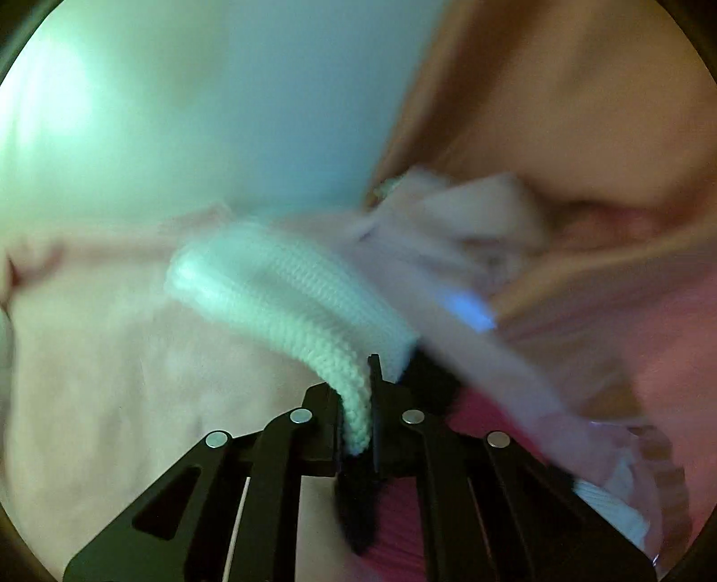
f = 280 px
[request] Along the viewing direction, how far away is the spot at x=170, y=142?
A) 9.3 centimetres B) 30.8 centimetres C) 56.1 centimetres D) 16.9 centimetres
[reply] D
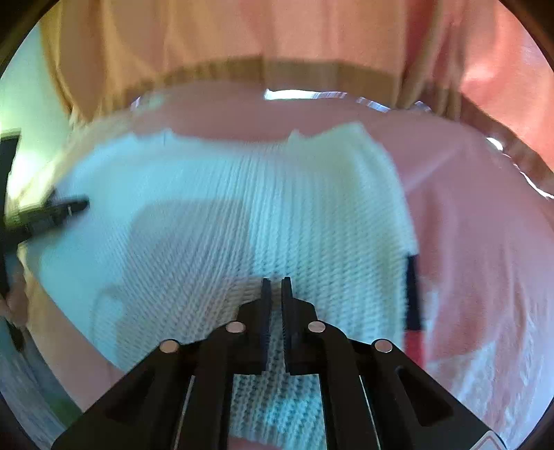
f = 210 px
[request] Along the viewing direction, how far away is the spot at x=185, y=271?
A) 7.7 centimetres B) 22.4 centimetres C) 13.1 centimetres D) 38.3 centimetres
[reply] C
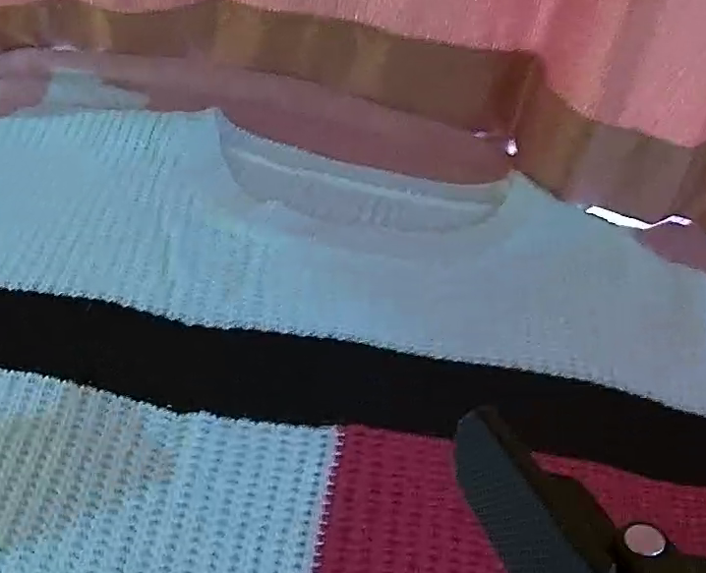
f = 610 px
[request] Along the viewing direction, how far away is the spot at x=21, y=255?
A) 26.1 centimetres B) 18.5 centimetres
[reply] A
